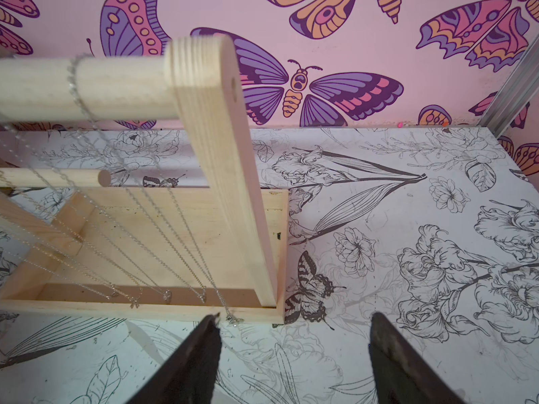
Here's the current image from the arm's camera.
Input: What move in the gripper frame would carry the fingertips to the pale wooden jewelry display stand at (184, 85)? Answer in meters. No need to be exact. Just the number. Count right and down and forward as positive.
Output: [-0.03, -0.09, 0.01]
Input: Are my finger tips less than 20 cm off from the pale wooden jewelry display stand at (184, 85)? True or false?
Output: True.
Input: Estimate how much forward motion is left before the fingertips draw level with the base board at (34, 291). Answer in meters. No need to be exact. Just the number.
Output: 0.13
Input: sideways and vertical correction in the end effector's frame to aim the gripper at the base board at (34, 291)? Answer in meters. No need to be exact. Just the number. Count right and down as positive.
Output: [-0.31, 0.13]
